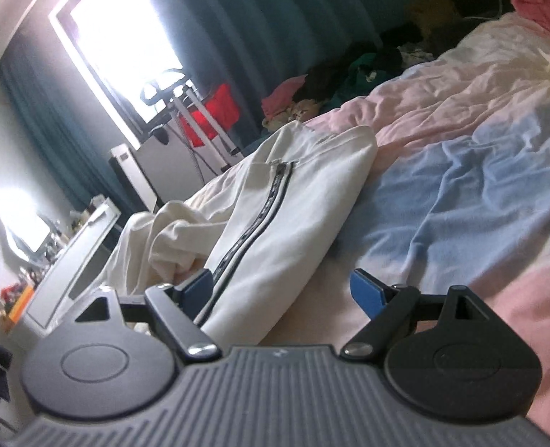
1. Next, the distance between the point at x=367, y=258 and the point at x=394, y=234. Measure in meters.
The point at x=367, y=258 and the point at x=394, y=234 sit about 0.035 meters from each other.
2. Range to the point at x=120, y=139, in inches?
In camera coordinates, the point at x=120, y=139 has a depth of 66.5 inches.
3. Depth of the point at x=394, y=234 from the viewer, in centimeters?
The point at x=394, y=234 lies at roughly 24.4 centimeters from the camera.
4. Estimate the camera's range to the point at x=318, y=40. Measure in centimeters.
In camera coordinates, the point at x=318, y=40 has a depth of 135.0 centimeters.
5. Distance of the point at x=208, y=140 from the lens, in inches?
Relative to the camera, the point at x=208, y=140 sits at a depth of 46.4 inches.
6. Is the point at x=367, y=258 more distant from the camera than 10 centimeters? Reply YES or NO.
YES
